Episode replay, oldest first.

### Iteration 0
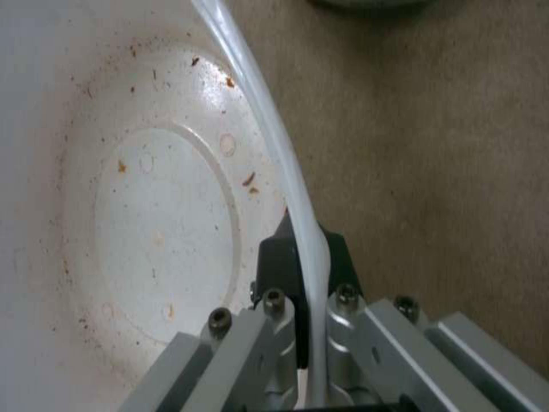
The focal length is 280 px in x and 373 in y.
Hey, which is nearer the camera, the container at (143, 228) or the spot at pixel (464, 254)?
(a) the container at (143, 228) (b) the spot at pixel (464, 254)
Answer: a
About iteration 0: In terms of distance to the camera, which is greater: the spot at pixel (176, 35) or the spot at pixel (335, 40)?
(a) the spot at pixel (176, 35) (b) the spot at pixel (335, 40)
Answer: b

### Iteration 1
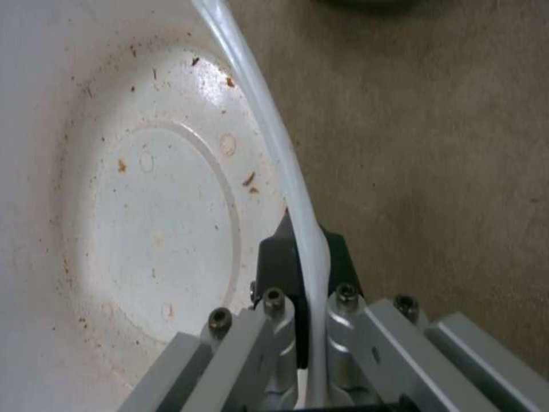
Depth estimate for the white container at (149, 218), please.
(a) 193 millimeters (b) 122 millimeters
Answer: a
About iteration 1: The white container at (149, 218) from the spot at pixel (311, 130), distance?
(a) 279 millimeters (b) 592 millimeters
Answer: b
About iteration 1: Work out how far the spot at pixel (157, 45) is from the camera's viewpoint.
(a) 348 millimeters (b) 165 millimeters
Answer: b
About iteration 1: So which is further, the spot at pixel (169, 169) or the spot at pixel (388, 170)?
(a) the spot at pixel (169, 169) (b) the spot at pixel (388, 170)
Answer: b
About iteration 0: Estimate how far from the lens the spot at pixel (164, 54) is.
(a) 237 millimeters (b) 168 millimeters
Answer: b
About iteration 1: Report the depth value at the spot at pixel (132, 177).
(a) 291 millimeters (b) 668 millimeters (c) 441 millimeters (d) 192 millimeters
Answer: d
